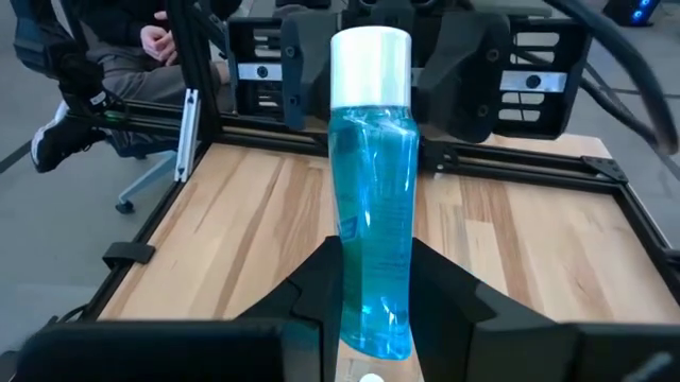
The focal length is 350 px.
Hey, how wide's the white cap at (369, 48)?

roughly 22 millimeters

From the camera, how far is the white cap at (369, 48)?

roughly 91 millimeters

